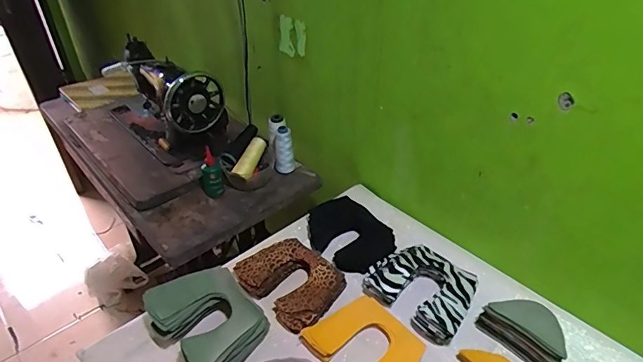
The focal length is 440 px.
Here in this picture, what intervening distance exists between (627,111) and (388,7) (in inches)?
16.02

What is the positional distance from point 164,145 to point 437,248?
27.65 inches

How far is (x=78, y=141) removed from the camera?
1.206m

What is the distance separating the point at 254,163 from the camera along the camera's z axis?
997 mm

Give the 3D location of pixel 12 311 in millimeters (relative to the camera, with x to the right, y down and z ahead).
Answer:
(-1219, 514, 1731)

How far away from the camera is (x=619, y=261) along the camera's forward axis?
0.630m

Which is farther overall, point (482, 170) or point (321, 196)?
point (321, 196)

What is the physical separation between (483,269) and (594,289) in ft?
0.559

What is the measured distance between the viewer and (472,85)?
2.275ft

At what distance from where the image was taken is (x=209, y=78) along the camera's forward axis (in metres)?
0.980

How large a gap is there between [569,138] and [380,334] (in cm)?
39.6

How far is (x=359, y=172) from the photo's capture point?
99.8cm

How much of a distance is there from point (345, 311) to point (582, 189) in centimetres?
39.3

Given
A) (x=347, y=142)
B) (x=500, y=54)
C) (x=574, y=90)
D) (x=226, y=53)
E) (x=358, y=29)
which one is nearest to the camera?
(x=574, y=90)

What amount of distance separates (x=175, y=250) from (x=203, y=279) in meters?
0.196

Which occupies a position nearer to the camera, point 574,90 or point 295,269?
point 574,90

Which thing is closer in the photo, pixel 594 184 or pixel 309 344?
pixel 594 184

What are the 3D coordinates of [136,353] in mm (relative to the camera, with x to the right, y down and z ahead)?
(-283, 265, 672)

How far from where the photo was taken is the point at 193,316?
0.677m

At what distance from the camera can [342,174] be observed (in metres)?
1.027

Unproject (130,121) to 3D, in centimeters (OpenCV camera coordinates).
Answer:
(-54.0, -16.8, 124.3)

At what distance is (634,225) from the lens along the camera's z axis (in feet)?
1.915

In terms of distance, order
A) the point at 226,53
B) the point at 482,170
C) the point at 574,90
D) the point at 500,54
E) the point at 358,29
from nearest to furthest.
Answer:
the point at 574,90, the point at 500,54, the point at 482,170, the point at 358,29, the point at 226,53
